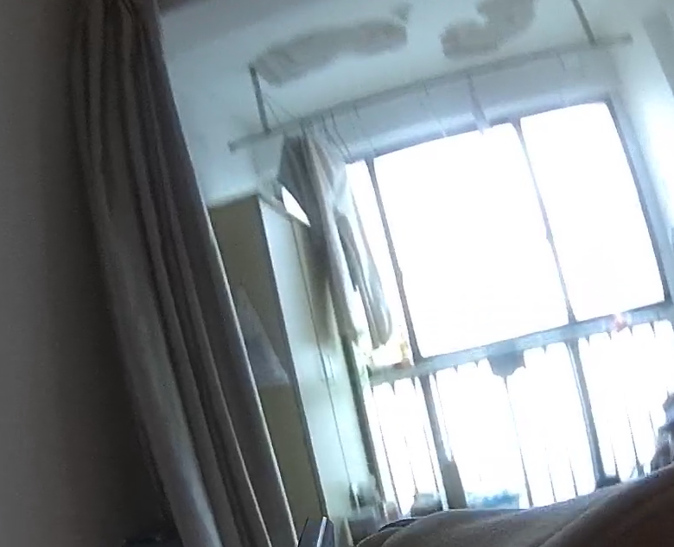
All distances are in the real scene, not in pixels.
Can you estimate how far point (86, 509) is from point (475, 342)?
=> 2.30 meters.
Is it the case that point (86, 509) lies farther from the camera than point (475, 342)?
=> No.
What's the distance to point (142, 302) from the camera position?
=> 1.60 meters.
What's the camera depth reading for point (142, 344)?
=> 1.54 meters.
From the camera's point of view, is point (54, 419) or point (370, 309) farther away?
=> Point (370, 309).
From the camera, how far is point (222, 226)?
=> 2.13 meters.
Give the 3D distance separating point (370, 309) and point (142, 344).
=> 1.52 meters.
